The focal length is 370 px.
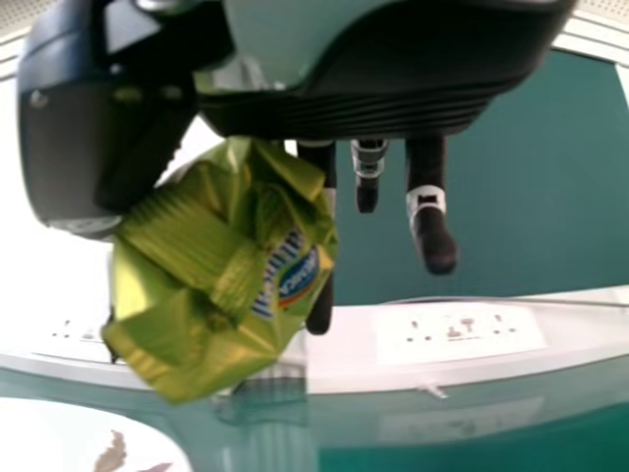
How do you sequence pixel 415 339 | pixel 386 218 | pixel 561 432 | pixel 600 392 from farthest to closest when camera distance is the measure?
1. pixel 386 218
2. pixel 415 339
3. pixel 600 392
4. pixel 561 432

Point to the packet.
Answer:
[221, 266]

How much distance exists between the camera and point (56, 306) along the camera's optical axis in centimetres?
49.0

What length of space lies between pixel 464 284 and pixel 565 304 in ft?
0.535

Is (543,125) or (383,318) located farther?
(543,125)

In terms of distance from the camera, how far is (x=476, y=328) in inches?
18.67

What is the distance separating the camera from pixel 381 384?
1.404 ft

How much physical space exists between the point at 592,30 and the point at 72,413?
1084 mm

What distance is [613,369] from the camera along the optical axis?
1.265 feet

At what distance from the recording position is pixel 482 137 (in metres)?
0.593

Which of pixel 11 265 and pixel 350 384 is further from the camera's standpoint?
pixel 11 265

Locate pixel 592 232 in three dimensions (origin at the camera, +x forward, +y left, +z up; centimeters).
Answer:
(57.3, -45.8, 0.7)

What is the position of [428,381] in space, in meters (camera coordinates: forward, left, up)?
(0.431, -0.115, -0.179)

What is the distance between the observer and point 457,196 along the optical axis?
1.895ft

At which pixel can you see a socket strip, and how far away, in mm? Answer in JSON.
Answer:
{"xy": [462, 335], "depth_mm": 467}

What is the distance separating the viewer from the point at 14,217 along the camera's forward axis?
1.790ft

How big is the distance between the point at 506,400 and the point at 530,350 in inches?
4.32

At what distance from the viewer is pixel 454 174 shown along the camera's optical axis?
1.910 feet

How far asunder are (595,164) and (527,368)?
0.421 metres
